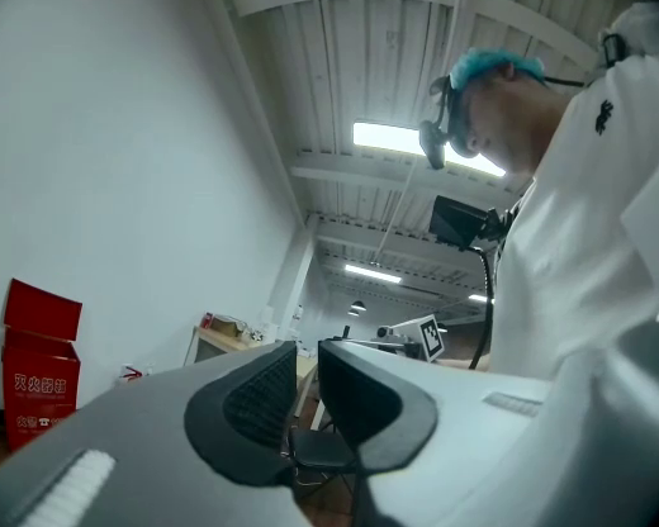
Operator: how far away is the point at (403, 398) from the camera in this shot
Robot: Roughly 5.3 cm.
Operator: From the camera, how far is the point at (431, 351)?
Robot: Roughly 24.9 cm.
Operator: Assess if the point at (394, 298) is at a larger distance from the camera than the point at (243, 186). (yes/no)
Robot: Yes.
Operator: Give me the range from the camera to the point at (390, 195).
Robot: Roughly 152.7 cm.
